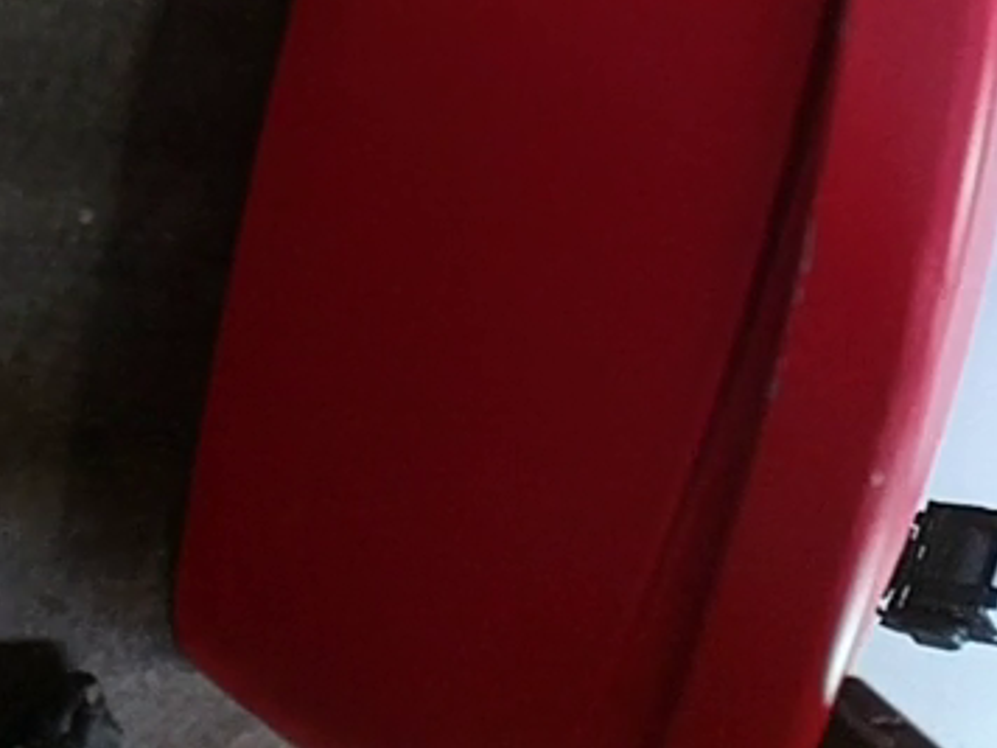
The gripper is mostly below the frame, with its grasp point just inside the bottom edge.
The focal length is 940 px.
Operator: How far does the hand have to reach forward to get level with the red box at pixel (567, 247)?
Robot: 6 millimeters along the approach axis.
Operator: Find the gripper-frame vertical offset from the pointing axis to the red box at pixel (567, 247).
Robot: Move the gripper 55 millimeters up.
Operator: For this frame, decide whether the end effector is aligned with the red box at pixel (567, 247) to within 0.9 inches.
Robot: no
